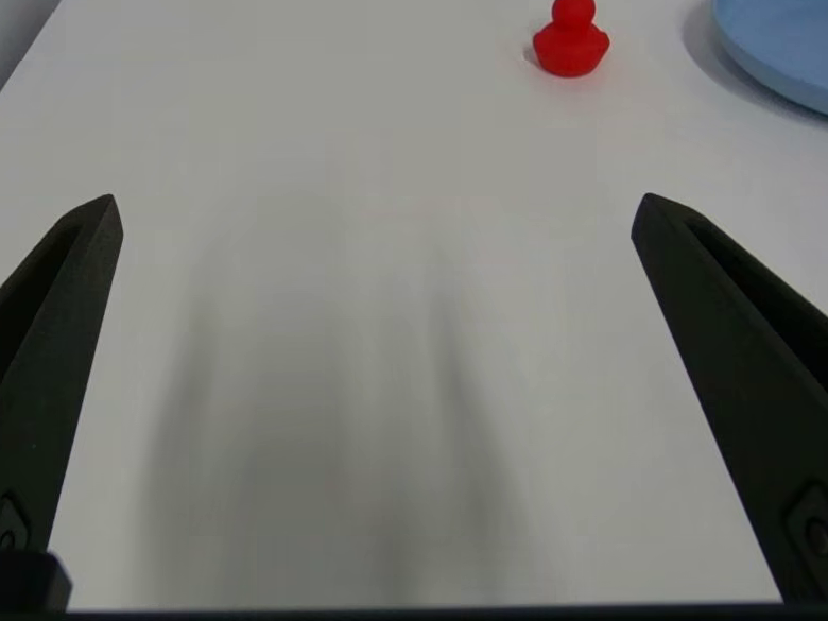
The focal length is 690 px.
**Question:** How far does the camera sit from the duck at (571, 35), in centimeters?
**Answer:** Approximately 41.2 cm.

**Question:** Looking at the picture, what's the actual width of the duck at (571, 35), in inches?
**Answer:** About 1.6 in, judging by the image.

